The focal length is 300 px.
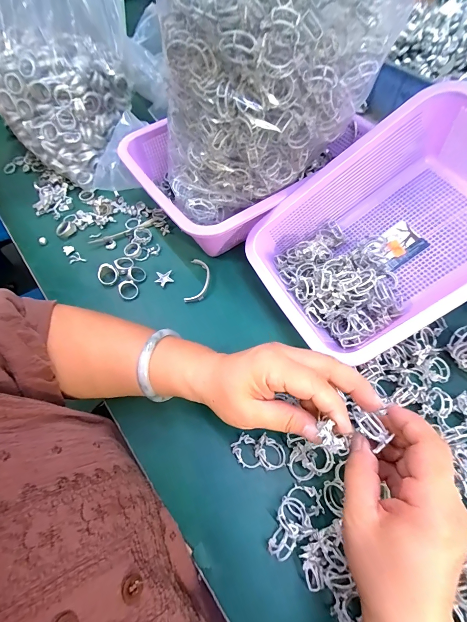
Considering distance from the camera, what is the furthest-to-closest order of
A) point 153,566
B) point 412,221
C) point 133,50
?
point 133,50 → point 412,221 → point 153,566

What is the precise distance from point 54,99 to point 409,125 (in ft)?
1.421

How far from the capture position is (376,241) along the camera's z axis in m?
0.360

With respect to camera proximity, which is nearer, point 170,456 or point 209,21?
point 209,21

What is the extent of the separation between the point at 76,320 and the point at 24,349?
53 millimetres

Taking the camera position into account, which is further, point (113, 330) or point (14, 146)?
point (14, 146)

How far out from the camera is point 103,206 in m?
0.447

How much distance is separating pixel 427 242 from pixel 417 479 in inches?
10.43

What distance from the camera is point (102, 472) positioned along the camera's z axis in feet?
0.676

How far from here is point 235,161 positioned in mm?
324

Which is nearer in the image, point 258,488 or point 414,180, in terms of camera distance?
point 258,488

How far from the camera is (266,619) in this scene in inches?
9.01

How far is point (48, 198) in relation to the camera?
0.450 metres

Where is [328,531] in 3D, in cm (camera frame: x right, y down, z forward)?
(7.7, 18.2, 23.9)

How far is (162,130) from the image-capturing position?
422 mm

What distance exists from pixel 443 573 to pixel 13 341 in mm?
316

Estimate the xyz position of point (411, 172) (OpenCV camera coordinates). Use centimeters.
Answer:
(20.8, -16.1, 36.5)

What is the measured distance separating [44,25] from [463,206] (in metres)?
0.567

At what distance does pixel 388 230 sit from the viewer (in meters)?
0.359

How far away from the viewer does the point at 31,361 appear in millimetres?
238

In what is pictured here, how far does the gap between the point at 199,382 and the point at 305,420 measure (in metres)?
0.085

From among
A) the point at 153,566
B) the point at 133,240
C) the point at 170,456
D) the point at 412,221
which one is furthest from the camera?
the point at 133,240

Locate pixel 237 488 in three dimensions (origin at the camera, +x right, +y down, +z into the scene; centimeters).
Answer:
(0.3, 16.8, 27.3)
